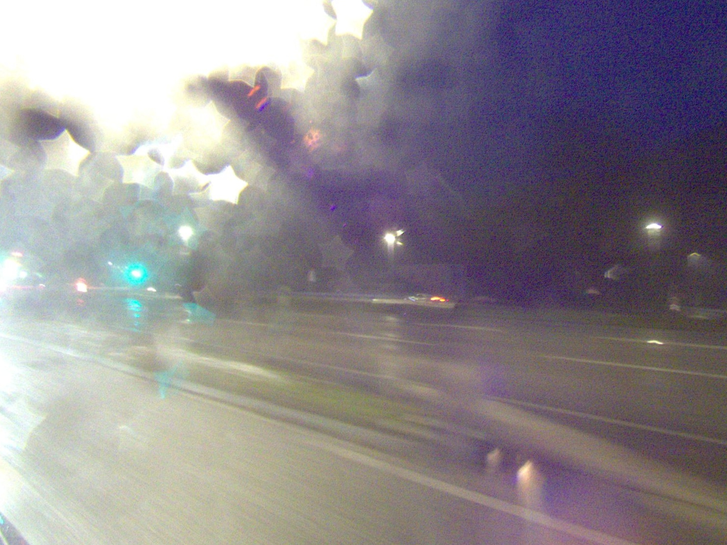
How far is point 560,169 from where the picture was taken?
21232 millimetres

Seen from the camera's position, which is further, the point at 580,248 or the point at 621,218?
the point at 580,248

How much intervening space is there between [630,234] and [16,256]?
56562 mm

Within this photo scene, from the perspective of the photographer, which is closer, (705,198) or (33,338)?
(33,338)

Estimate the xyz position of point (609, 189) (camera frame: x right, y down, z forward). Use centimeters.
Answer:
(1139, -373, 2236)

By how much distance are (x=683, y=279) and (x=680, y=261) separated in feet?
2.66

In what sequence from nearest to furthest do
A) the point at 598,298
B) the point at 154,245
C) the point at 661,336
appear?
1. the point at 154,245
2. the point at 661,336
3. the point at 598,298

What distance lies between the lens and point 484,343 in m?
11.1

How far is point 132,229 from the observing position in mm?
10160

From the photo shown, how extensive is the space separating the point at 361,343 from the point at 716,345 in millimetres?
7602

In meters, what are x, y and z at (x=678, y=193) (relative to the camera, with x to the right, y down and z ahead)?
(12.63, -3.08, 19.27)

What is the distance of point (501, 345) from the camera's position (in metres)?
10.2

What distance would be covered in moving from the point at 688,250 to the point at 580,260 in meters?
5.19

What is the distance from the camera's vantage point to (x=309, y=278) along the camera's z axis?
75961 millimetres

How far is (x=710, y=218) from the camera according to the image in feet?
59.3

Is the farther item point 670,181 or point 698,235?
point 670,181

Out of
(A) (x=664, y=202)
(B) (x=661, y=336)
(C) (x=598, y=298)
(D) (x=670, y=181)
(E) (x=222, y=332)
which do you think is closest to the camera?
(B) (x=661, y=336)

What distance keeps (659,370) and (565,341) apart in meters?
3.53

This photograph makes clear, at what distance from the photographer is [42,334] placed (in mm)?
12946

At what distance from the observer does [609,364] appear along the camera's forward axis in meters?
8.06

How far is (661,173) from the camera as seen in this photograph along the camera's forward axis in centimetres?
1844

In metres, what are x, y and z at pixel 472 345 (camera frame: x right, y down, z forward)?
(2.37, 1.55, 10.58)

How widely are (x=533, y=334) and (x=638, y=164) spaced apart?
1370cm
